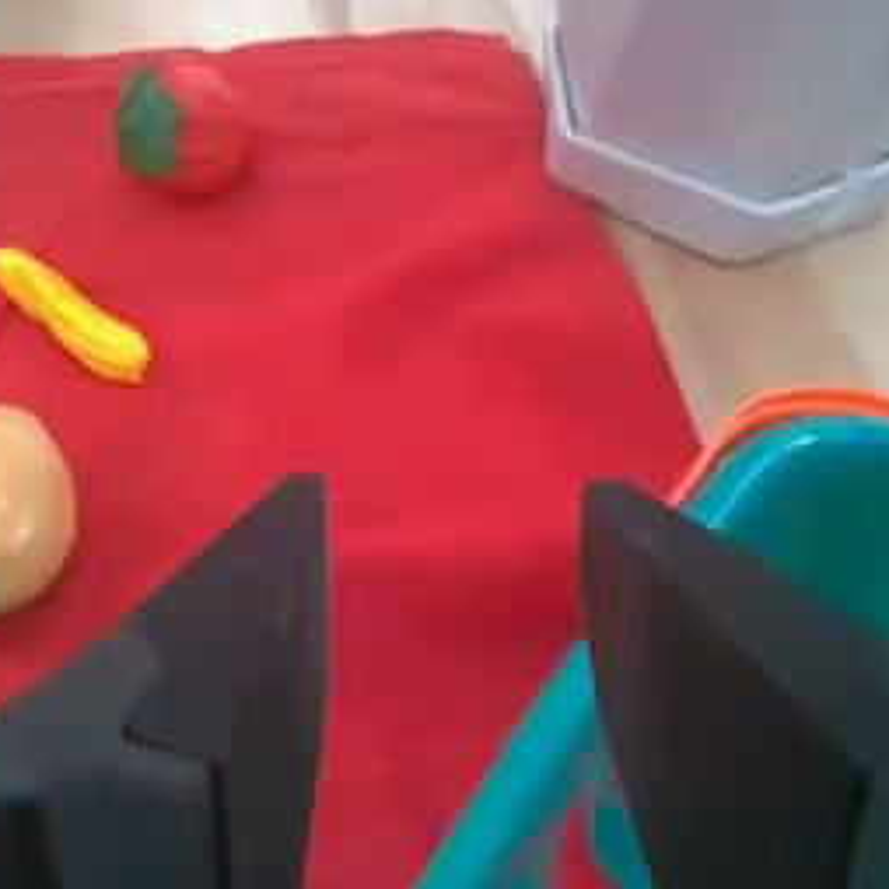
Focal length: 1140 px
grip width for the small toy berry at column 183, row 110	41 millimeters.
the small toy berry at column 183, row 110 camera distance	349 millimeters.
